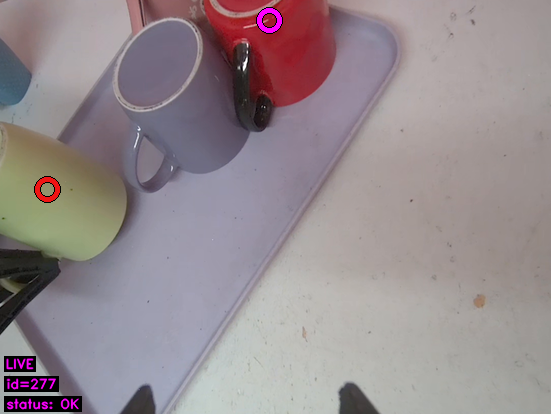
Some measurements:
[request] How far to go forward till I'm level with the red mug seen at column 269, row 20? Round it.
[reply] around 0.18 meters
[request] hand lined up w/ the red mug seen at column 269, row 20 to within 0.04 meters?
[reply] no
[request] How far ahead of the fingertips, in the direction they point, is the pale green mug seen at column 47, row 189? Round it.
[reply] around 0.17 meters
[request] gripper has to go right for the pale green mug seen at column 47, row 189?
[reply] no
